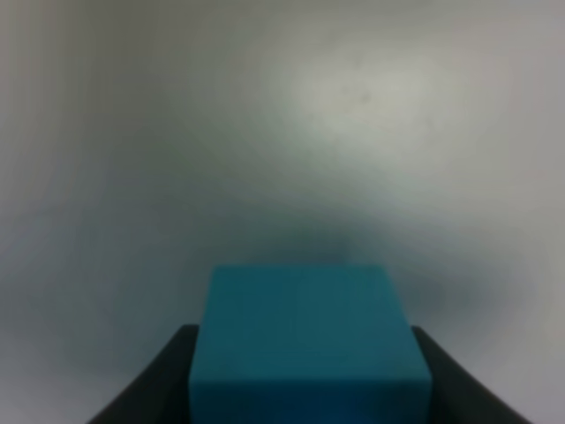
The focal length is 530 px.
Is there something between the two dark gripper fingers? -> Yes, there is.
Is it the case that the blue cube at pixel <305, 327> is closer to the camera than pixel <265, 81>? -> yes
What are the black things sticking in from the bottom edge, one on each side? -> The gripper's fingers.
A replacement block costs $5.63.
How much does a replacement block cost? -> $5.63
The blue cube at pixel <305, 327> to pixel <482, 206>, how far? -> 73 millimeters
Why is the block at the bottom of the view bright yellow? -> It isn't yellow; it's a dark teal blue.
